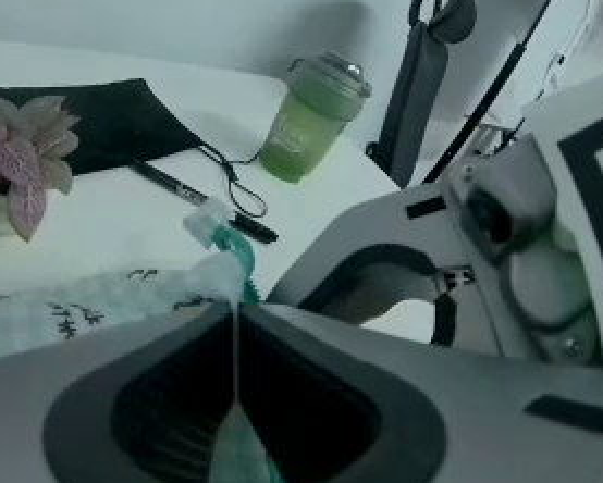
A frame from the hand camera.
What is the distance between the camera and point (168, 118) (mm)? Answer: 336 millimetres.
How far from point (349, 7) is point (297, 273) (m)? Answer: 0.825 metres.
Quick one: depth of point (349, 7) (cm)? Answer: 70.3 centimetres.
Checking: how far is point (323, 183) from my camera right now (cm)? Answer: 42.8 centimetres.
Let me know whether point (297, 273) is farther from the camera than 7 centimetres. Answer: Yes.
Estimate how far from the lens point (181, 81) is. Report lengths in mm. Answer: 435 millimetres.
